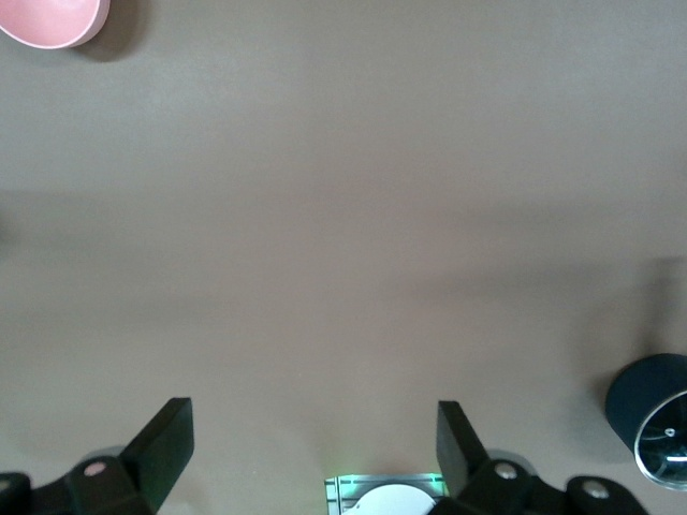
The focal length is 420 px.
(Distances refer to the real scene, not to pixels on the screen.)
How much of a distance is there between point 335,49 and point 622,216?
1.395 feet

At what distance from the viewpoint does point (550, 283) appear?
22.62 inches

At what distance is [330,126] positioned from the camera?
514mm

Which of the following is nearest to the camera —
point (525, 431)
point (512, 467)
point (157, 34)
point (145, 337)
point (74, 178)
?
point (512, 467)

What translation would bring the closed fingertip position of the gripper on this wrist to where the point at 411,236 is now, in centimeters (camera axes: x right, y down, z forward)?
(9.8, -9.0, 39.3)

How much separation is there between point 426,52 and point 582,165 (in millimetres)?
243

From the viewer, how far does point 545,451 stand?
2.187 feet

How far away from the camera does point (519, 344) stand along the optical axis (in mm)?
606

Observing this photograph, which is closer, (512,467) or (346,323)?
(512,467)

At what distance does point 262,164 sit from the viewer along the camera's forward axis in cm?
53.1

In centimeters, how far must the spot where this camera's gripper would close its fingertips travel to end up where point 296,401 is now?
51.2

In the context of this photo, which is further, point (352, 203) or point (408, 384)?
point (408, 384)

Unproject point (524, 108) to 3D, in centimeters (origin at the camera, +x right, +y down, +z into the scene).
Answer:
(21.7, -18.3, 50.3)

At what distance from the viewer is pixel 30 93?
50.9 cm

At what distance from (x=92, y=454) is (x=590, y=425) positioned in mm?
812

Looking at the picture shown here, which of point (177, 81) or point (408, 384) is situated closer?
point (177, 81)

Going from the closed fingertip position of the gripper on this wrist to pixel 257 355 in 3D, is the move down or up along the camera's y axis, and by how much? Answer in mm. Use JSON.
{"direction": "down", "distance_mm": 85}

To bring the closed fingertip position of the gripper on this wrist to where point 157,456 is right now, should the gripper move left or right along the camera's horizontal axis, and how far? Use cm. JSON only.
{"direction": "left", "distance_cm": 4.5}

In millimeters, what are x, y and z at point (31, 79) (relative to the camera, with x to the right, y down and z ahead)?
(-385, -220, 504)

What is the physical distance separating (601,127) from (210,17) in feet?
1.601

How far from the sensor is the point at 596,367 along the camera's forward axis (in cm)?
61.6

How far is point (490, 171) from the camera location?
0.528 meters

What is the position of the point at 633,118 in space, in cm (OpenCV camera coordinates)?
(35.2, -17.3, 50.4)

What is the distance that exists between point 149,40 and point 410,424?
642 millimetres

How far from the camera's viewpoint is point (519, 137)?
0.514 meters

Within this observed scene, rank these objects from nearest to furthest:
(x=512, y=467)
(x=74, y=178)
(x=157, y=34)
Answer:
(x=512, y=467), (x=157, y=34), (x=74, y=178)

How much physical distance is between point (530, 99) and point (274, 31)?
0.316 meters
